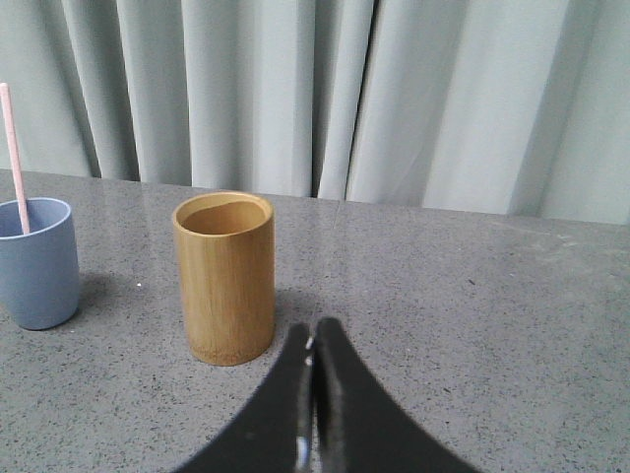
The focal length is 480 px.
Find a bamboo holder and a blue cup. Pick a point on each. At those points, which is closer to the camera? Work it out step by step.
Bamboo holder: pixel (224, 279), depth ≈ 37.0 cm
Blue cup: pixel (38, 262), depth ≈ 40.8 cm
Depths: 37.0 < 40.8
Answer: bamboo holder
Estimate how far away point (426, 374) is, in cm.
41.5
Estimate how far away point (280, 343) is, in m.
0.442
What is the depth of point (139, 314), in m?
0.471
